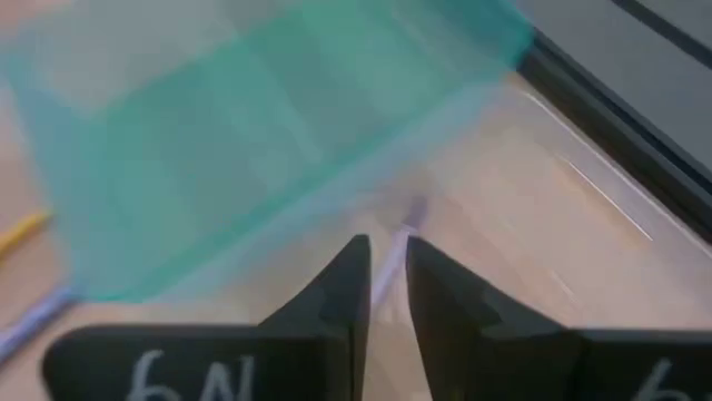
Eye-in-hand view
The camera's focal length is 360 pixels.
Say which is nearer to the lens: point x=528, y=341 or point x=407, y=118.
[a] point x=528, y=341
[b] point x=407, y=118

[a] point x=528, y=341

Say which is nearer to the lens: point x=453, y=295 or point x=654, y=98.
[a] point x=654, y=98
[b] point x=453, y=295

[b] point x=453, y=295

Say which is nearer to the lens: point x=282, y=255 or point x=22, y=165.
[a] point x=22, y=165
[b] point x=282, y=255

[b] point x=282, y=255

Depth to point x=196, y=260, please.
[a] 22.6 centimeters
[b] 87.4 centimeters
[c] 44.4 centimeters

[a] 22.6 centimeters

